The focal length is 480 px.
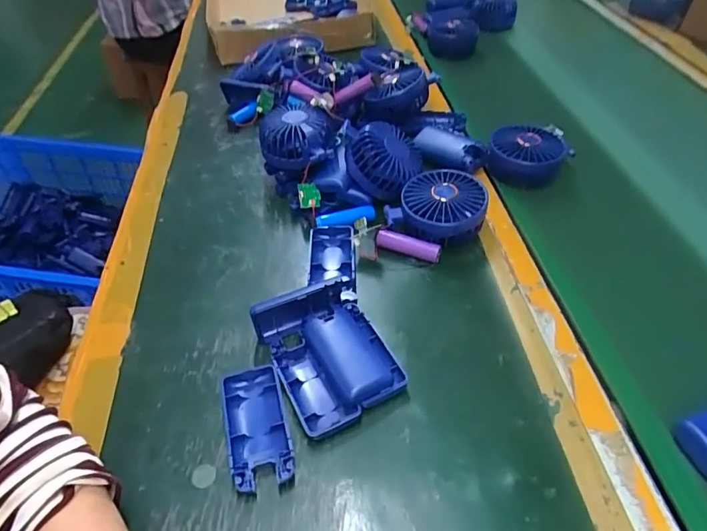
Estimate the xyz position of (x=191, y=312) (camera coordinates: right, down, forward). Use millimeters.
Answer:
(-155, 45, 461)

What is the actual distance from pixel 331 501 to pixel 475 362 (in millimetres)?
161

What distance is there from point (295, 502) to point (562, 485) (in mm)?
184

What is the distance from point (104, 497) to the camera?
0.287 m

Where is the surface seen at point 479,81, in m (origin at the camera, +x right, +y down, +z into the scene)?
(0.244, -0.358, 0.931)

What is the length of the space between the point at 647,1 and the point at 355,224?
923mm

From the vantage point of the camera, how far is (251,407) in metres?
0.379

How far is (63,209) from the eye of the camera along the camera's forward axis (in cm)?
140.8

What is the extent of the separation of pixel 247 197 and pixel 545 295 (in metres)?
0.351

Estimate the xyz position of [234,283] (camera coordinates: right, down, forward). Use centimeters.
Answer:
(-11.9, 1.8, 48.0)

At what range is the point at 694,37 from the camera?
905 mm

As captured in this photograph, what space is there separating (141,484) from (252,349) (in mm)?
130

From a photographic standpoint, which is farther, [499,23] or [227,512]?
[499,23]

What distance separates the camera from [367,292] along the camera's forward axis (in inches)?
19.00

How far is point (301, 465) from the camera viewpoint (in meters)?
0.342

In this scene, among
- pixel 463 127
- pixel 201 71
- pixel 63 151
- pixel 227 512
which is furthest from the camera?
pixel 63 151

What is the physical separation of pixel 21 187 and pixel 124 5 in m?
0.618

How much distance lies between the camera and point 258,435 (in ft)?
1.184

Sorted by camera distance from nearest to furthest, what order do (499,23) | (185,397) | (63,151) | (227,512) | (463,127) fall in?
(227,512) < (185,397) < (463,127) < (499,23) < (63,151)

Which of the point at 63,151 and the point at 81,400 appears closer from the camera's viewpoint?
the point at 81,400

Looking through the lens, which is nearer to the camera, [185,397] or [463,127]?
[185,397]

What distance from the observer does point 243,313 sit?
1.464 feet

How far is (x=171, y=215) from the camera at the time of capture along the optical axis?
1.867ft
